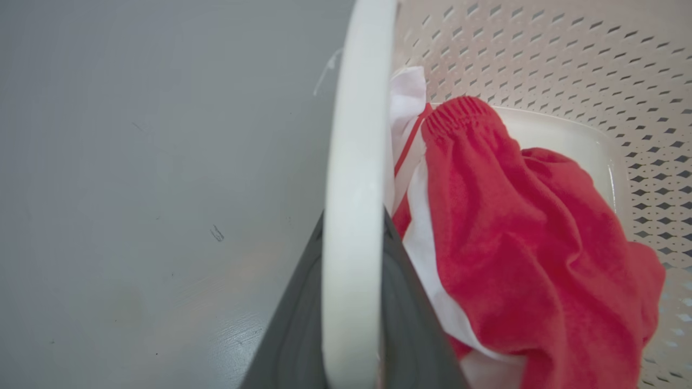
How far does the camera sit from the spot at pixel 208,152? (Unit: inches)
9.8 inches.
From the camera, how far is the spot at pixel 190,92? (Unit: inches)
10.2 inches.
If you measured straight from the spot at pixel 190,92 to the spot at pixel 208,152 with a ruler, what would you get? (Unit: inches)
2.7 inches.
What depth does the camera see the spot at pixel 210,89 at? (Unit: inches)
10.2 inches.
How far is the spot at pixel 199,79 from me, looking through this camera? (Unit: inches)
10.3 inches.
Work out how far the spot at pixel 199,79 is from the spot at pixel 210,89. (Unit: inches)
0.7 inches.
